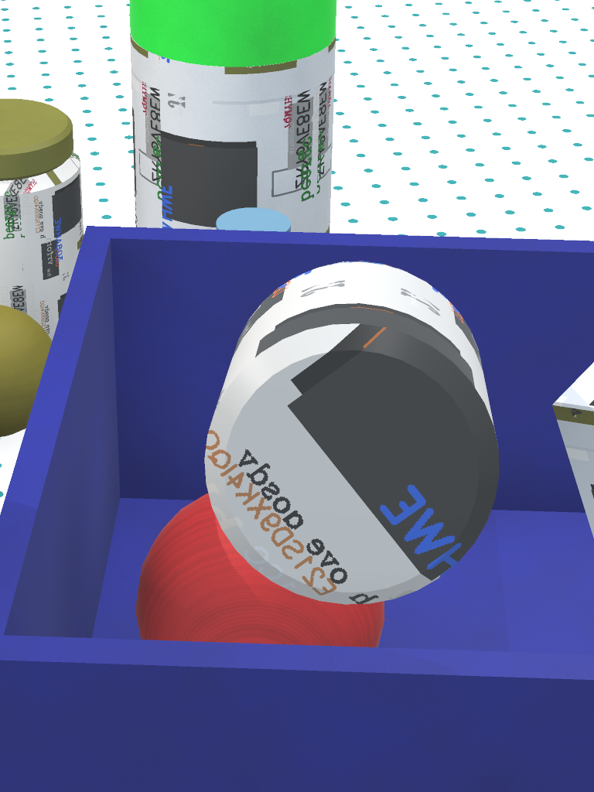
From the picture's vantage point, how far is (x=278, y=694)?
0.470 meters

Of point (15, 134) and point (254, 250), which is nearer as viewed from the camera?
point (254, 250)

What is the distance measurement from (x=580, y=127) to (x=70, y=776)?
0.709m

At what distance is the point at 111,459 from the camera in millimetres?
707

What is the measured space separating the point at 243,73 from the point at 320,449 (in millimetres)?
284

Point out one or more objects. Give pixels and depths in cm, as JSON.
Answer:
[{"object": "jar", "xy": [353, 436], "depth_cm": 50.1}]

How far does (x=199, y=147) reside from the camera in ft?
2.498

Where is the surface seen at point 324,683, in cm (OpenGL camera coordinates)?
(0.7, -7.4, -46.7)

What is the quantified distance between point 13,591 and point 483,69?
2.520 feet

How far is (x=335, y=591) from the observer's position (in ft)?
1.683

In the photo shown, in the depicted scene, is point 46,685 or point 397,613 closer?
point 46,685

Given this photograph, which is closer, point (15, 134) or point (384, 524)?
point (384, 524)

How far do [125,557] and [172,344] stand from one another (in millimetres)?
85

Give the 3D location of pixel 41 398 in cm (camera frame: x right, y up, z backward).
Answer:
(-8.2, -0.1, -58.0)

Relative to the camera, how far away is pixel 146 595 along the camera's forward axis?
594 mm

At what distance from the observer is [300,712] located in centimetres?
47.3

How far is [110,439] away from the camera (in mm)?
700

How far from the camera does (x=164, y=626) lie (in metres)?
0.585
